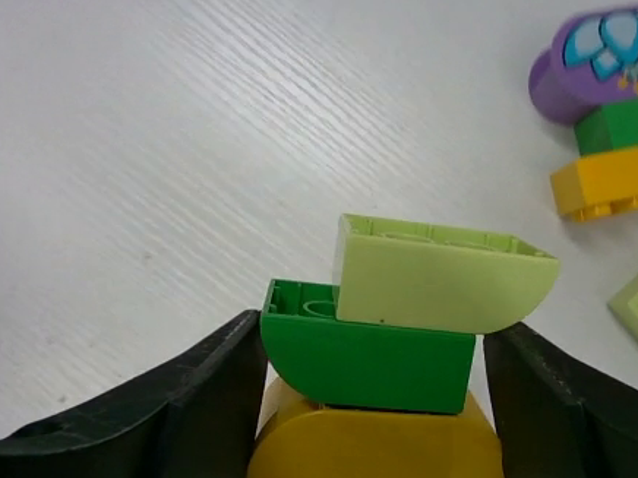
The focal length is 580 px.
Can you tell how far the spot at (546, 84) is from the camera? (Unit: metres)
I'd say 0.23 m.
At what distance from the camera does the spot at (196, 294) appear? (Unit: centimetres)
About 25 cm from the camera.
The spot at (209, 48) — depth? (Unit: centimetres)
I'd say 26 cm.
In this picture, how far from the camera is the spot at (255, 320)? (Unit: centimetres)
It's about 14 cm away.
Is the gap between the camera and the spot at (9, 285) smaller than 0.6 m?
yes
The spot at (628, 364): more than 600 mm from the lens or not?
no
